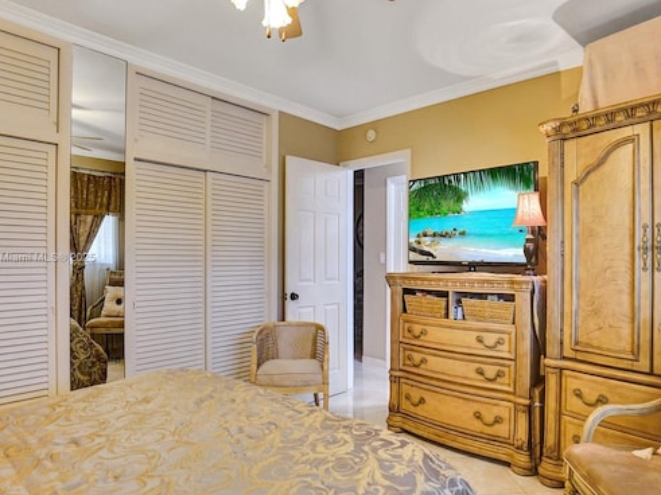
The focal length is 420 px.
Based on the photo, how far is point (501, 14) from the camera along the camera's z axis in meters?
2.32

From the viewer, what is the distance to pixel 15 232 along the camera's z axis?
8.12 feet

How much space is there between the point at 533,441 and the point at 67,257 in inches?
120

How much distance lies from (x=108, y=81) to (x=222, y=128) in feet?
2.78

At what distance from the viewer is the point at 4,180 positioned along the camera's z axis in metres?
2.45

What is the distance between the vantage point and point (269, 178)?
146 inches

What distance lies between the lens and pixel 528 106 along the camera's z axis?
2.95 meters

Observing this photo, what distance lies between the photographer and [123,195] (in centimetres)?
289

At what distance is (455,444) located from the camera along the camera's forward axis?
271cm

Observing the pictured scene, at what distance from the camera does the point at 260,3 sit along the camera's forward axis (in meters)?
2.36

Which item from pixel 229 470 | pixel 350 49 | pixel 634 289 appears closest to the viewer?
pixel 229 470

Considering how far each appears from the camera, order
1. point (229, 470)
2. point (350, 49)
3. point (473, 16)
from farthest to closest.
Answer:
point (350, 49) > point (473, 16) > point (229, 470)

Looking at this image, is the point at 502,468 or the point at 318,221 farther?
the point at 318,221

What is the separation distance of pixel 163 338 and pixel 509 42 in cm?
306

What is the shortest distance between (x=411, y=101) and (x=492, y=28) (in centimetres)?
120

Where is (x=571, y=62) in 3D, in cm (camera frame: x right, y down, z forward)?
(160, -122, 270)

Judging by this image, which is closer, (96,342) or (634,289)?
(634,289)

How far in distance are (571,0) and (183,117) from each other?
8.58 feet

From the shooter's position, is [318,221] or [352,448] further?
[318,221]

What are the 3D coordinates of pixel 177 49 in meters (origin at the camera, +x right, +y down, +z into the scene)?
(-1.02, -1.33, 2.91)

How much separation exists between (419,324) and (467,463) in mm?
938

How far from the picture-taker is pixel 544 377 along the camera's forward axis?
7.88ft

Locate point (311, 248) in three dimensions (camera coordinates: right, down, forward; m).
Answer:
(-0.17, 0.01, 3.89)
